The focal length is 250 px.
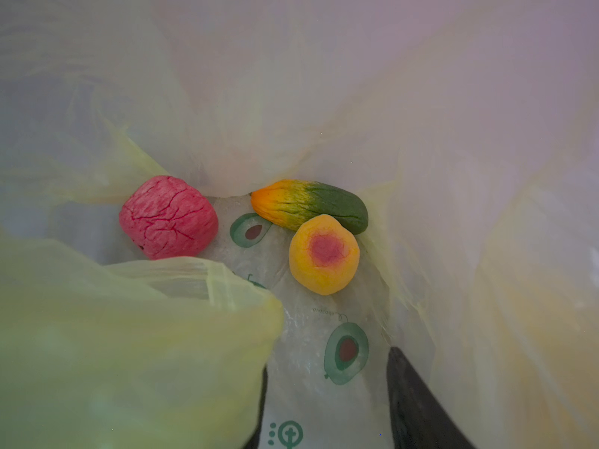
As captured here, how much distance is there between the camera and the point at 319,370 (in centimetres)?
22.5

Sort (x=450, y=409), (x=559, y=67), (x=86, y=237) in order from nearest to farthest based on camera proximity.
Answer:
1. (x=450, y=409)
2. (x=86, y=237)
3. (x=559, y=67)

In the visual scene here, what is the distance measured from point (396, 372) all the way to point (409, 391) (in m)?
0.013

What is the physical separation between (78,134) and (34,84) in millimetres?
101

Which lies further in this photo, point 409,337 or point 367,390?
point 409,337

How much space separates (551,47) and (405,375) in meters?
0.440

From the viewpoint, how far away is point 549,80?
0.973 feet

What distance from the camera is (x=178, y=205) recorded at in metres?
0.219

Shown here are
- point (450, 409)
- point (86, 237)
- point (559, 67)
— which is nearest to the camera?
point (450, 409)

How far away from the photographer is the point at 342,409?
8.37 inches

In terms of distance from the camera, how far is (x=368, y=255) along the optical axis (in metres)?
0.284

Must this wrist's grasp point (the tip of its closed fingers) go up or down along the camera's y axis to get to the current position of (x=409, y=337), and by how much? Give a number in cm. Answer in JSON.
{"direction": "down", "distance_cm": 5.8}

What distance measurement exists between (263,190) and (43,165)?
9.05 inches

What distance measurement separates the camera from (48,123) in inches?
12.52

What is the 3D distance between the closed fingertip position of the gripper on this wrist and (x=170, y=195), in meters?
0.183

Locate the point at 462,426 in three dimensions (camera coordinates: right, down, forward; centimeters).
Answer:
(14.7, 16.9, 21.4)

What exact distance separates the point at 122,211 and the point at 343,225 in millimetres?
192

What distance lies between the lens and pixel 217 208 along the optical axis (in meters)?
0.290

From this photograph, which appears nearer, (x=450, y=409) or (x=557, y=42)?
(x=450, y=409)

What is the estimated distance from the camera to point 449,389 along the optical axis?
226 millimetres

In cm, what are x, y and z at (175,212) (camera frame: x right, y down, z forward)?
(-10.0, -0.9, 21.8)

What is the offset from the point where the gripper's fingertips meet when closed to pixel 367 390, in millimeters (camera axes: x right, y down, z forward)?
(52, 89, 126)

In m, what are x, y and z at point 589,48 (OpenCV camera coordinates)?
(0.343, -0.196, 0.259)

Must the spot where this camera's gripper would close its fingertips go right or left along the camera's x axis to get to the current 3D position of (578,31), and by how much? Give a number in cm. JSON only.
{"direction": "right", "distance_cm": 32.4}

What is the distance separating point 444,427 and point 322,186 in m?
0.228

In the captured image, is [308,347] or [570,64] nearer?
[308,347]

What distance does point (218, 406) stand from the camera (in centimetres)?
6.9
